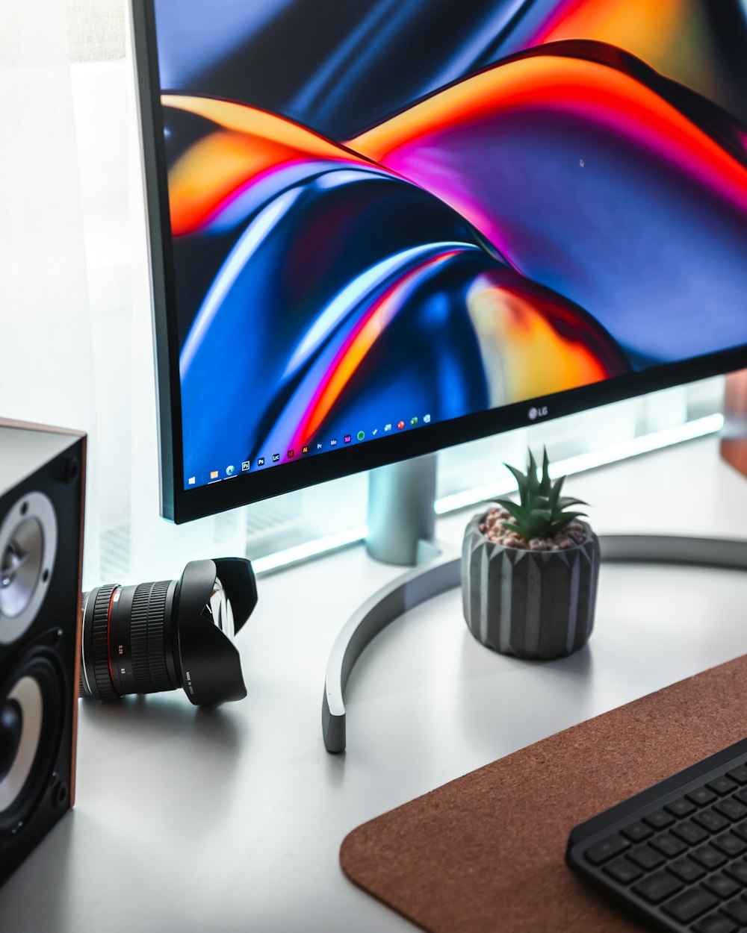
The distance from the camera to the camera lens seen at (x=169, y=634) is 104 cm.
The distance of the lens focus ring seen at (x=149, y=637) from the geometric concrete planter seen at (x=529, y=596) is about 26 cm.
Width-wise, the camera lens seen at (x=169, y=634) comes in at 8 cm.
